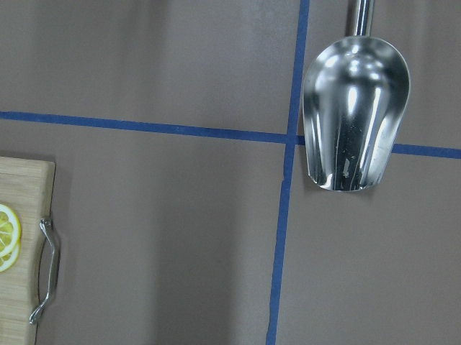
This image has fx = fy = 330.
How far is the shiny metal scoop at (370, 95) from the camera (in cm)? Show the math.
Actual size ≈ 9.6 cm
Edges: (302, 95), (408, 95)
Size in pixels = 408 − 302 = 106 px
Distance from the camera = focal length × actual size / size in pixels = 330 × 9.6 / 106 = 29.9 cm
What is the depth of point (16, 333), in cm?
36.2
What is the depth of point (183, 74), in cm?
37.0
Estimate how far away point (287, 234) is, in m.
0.35
